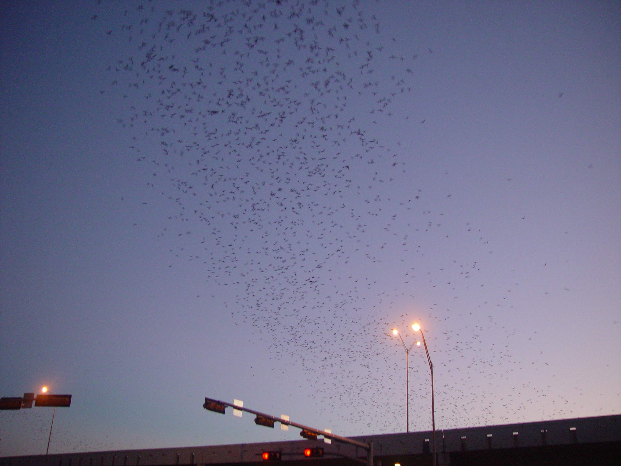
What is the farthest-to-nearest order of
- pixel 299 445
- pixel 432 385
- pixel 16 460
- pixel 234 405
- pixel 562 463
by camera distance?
pixel 16 460 > pixel 299 445 > pixel 562 463 > pixel 432 385 > pixel 234 405

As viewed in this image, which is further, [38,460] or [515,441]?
[38,460]

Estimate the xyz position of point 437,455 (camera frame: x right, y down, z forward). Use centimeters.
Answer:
(1004, 1763, 3744)

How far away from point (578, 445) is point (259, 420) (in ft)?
82.8

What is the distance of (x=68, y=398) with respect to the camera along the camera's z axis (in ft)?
69.5

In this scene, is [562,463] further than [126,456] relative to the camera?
No

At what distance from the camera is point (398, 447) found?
3838 centimetres

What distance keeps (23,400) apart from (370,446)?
16.7 m

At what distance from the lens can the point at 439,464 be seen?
37281 millimetres

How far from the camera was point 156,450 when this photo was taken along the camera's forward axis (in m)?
47.4

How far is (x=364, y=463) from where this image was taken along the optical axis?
23672 mm

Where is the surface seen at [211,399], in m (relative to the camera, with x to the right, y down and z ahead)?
(-4.37, 7.33, 20.73)

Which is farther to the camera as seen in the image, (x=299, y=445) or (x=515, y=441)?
(x=299, y=445)

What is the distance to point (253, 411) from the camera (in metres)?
22.1

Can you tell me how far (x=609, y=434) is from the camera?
105 feet

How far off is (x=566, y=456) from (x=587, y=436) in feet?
13.1

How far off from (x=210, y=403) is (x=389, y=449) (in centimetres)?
2337

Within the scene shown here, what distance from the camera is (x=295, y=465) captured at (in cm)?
4281

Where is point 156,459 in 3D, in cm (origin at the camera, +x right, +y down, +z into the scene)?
(-1540, 2269, 4725)

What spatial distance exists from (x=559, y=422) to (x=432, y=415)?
40.3ft

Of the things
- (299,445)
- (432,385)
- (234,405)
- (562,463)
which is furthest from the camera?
(299,445)

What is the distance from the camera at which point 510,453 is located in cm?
3644

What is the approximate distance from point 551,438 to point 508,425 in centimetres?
291
